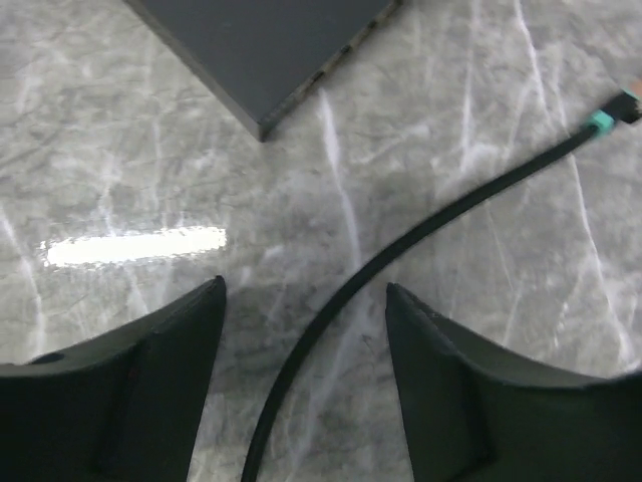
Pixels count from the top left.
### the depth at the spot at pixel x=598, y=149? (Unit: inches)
That's 7.0 in.

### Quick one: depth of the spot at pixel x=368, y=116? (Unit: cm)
16.2 cm, roughly.

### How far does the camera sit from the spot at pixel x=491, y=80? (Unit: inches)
Looks like 6.7 in.

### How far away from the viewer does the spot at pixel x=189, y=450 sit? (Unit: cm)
Roughly 11.1 cm.

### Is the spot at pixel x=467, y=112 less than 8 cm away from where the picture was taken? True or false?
False.

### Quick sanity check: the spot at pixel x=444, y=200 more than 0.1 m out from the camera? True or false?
True.

